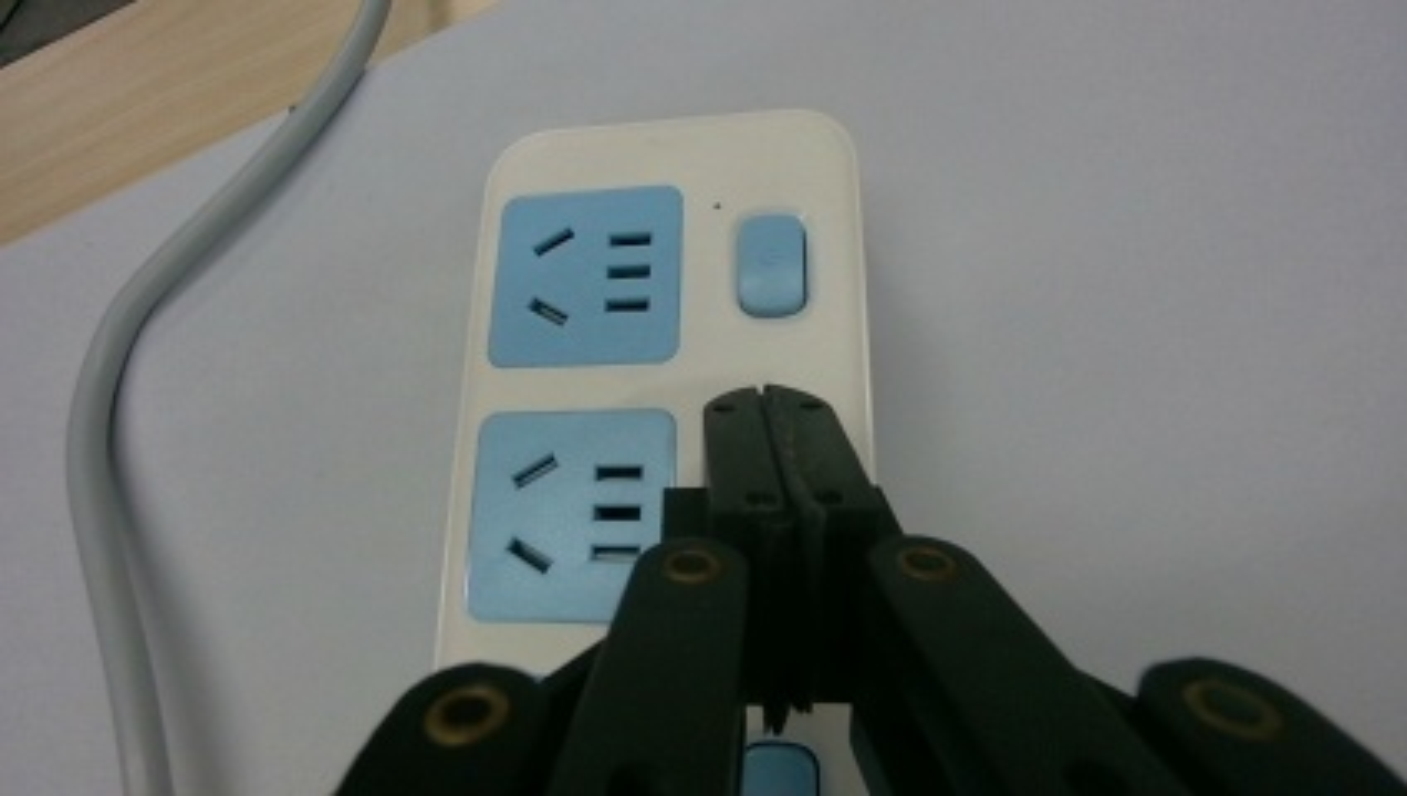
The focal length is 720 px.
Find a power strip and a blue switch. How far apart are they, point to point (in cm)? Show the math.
Power strip: pixel (671, 273), depth ≈ 12.5 cm
Blue switch: pixel (768, 233), depth ≈ 12.3 cm
Offset in the image plane ≈ 1.8 cm
Depth offset = 12.5 - 12.3 = 0.2 cm
Distance = √(offset in the image plane² + depth offset²) = √(1.8² + 0.2²) = 1.8 cm
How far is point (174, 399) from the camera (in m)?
0.17
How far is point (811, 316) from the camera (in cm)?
11.9
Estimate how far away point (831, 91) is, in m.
0.17
